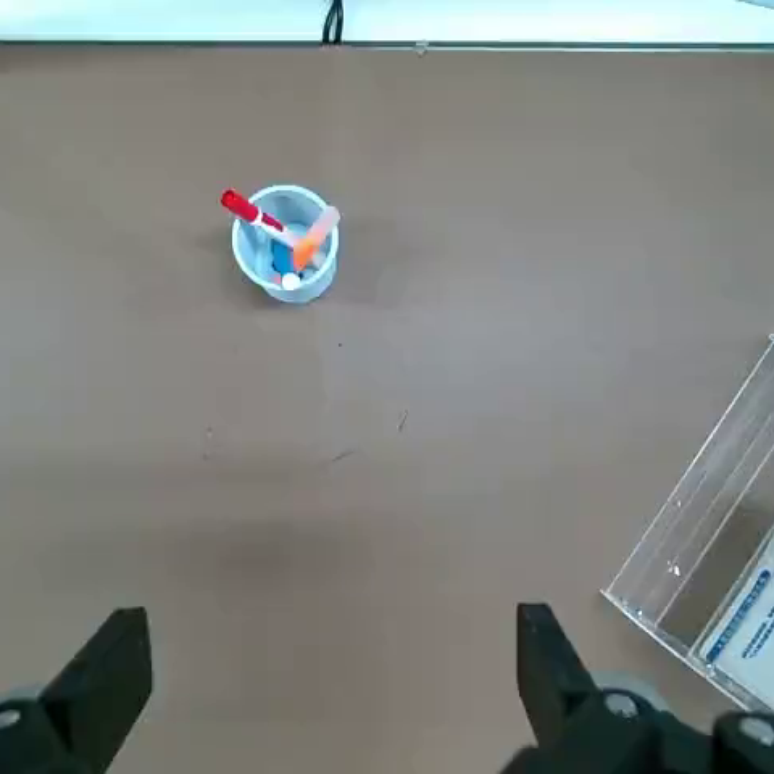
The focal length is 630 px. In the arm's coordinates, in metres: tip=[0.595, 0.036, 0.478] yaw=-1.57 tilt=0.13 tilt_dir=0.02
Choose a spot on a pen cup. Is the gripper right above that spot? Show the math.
Pen cup: pixel (284, 241)
Where the gripper would land: (368, 452)
Offset right in the image ~ -0.071 m
Offset up in the image ~ 0.195 m
Image right, in the arm's axes = (cos(yaw), sin(yaw)) = (cos(-1.57), sin(-1.57)) = (0.001, -1.000)
Image up, in the arm's axes = (-sin(yaw), cos(yaw)) = (1.000, 0.001)
Move = offset right * image right + offset up * image up = -0.071 * (0.001, -1.000) + 0.195 * (1.000, 0.001) = (0.195, 0.071) m
New position = tip + move = (0.595, 0.036) + (0.195, 0.071) = (0.790, 0.107) m
Length of the move = sqrt(0.195**2 + 0.071**2) = 0.208 m
Lined up (within 0.02 m)? 0.208 >= 0.02, so no
